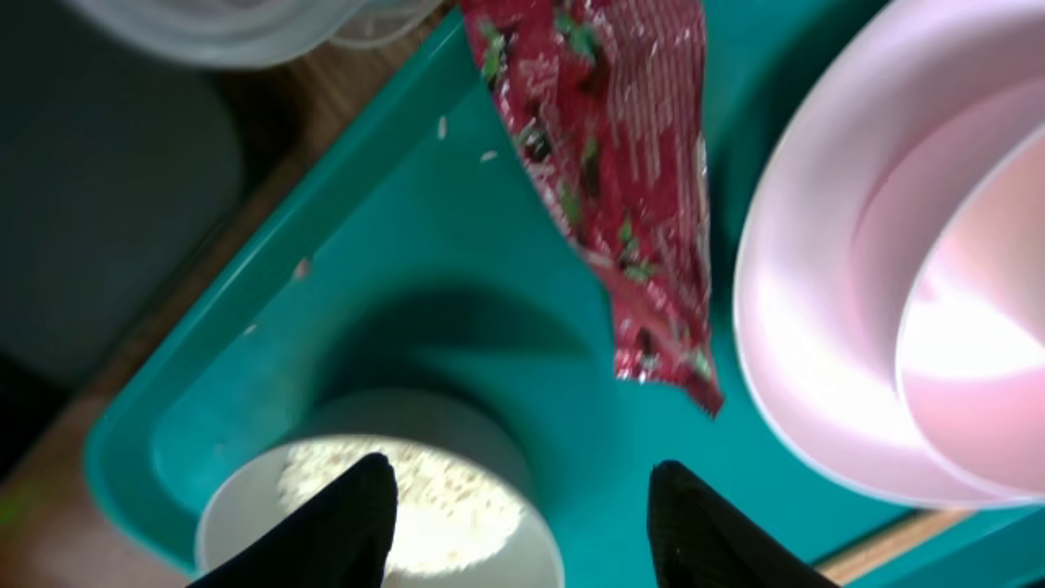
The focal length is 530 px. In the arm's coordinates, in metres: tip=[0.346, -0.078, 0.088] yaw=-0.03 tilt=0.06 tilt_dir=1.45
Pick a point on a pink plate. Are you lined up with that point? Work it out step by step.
Pink plate: pixel (923, 105)
Going straight down, the gripper lands at: (520, 288)
Offset right in the image: about 0.112 m
Offset up in the image: about 0.061 m
Image right, in the arm's axes = (cos(yaw), sin(yaw)) = (cos(-0.03), sin(-0.03)) = (1.000, -0.030)
Image up, in the arm's axes = (-sin(yaw), cos(yaw)) = (0.030, 1.000)
Move = offset right * image right + offset up * image up = 0.112 * (1.000, -0.030) + 0.061 * (0.030, 1.000) = (0.114, 0.058) m
Goal = tip + move = (0.346, -0.078) + (0.114, 0.058) = (0.460, -0.020) m
Distance to move = sqrt(0.114^2 + 0.058^2) = 0.128 m
Lined up (within 0.02 m)? 0.128 >= 0.02, so no
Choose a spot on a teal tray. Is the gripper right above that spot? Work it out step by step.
Teal tray: pixel (448, 301)
Going straight down, the gripper lands at: (520, 288)
Offset right in the image: about -0.025 m
Offset up in the image: about -0.006 m
Image right, in the arm's axes = (cos(yaw), sin(yaw)) = (cos(-0.03), sin(-0.03)) = (1.000, -0.030)
Image up, in the arm's axes = (-sin(yaw), cos(yaw)) = (0.030, 1.000)
Move = offset right * image right + offset up * image up = -0.025 * (1.000, -0.030) + (-0.006) * (0.030, 1.000) = (-0.025, -0.005) m
Goal = tip + move = (0.346, -0.078) + (-0.025, -0.005) = (0.321, -0.083) m
Distance to move = sqrt((-0.025)^2 + (-0.005)^2) = 0.025 m
Lined up (within 0.02 m)? 0.025 >= 0.02, so no
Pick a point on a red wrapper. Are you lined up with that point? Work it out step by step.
Red wrapper: pixel (593, 62)
Going straight down, the gripper lands at: (520, 288)
Offset right in the image: about 0.017 m
Offset up in the image: about 0.071 m
Image right, in the arm's axes = (cos(yaw), sin(yaw)) = (cos(-0.03), sin(-0.03)) = (1.000, -0.030)
Image up, in the arm's axes = (-sin(yaw), cos(yaw)) = (0.030, 1.000)
Move = offset right * image right + offset up * image up = 0.017 * (1.000, -0.030) + 0.071 * (0.030, 1.000) = (0.019, 0.070) m
Goal = tip + move = (0.346, -0.078) + (0.019, 0.070) = (0.365, -0.008) m
Distance to move = sqrt(0.019^2 + 0.070^2) = 0.073 m
Lined up (within 0.02 m)? 0.073 >= 0.02, so no
